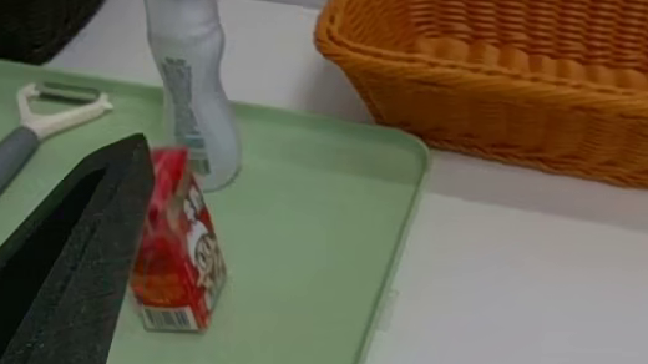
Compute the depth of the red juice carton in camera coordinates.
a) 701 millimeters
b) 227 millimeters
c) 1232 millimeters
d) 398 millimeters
d

